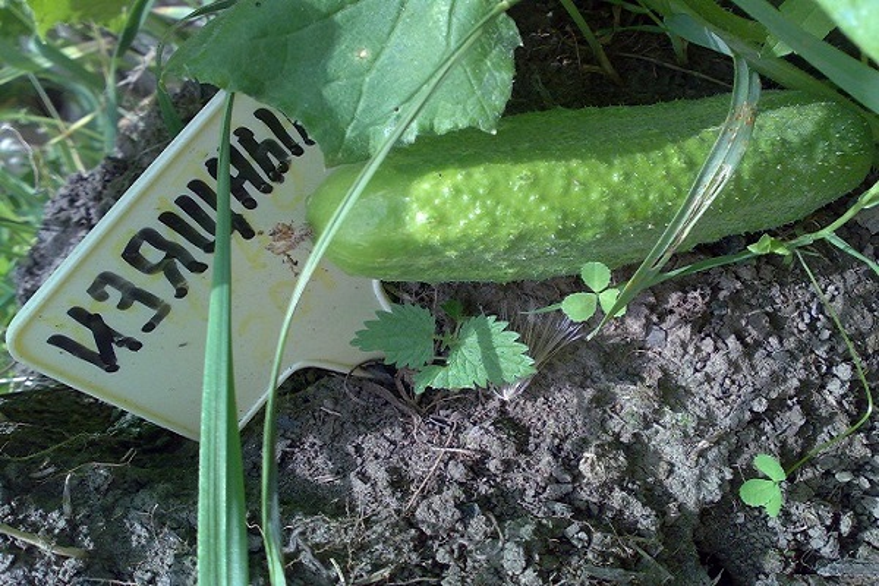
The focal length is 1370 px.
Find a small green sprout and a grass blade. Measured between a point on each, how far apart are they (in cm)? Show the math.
Small green sprout: pixel (460, 347), depth ≈ 29.7 cm
Grass blade: pixel (701, 186), depth ≈ 28.1 cm
Gap in the image plane ≈ 5.9 cm
Depth gap = 29.7 − 28.1 = 1.6 cm
Total distance = √(gap in the image plane² + depth gap²) = √(5.9² + 1.6²) = 6.1 cm
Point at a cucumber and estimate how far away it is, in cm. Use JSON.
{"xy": [585, 188], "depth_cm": 29.1}
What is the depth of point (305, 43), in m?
0.275
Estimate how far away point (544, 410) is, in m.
0.302
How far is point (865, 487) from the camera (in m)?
0.307
